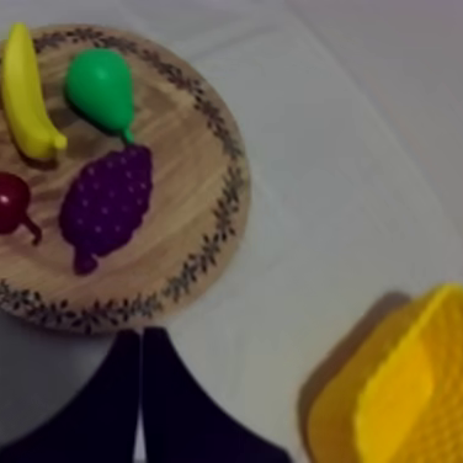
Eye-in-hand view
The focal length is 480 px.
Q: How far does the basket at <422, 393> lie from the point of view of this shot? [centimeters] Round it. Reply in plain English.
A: The z-distance from the camera to the basket at <422, 393> is 48 centimeters.
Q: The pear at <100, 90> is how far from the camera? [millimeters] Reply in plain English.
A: The pear at <100, 90> lies at roughly 418 millimeters from the camera.
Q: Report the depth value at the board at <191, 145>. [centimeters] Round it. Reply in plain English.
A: The board at <191, 145> lies at roughly 47 centimeters from the camera.
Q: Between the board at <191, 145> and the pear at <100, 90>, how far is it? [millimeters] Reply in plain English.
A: Between the pear at <100, 90> and the board at <191, 145>, the distance is 110 millimeters.
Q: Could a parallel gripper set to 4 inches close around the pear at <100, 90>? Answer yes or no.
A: yes
